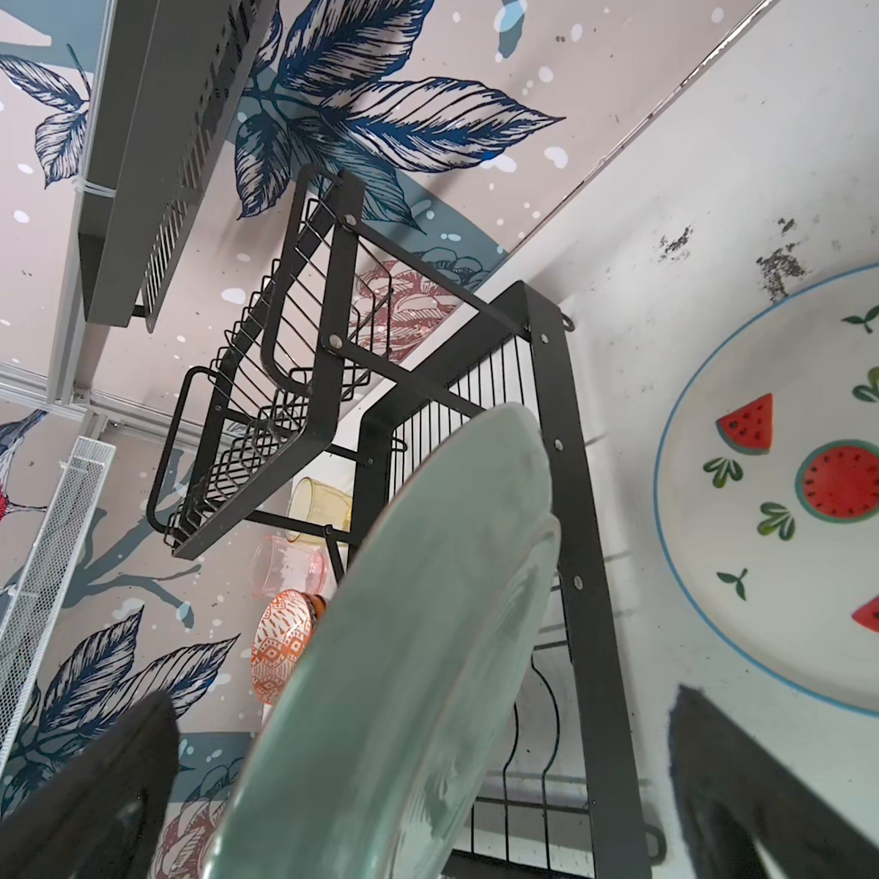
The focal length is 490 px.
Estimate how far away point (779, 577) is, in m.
0.26
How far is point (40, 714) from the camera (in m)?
0.68
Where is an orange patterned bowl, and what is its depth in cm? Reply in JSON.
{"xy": [295, 609], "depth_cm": 58.3}
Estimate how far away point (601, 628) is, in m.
0.31
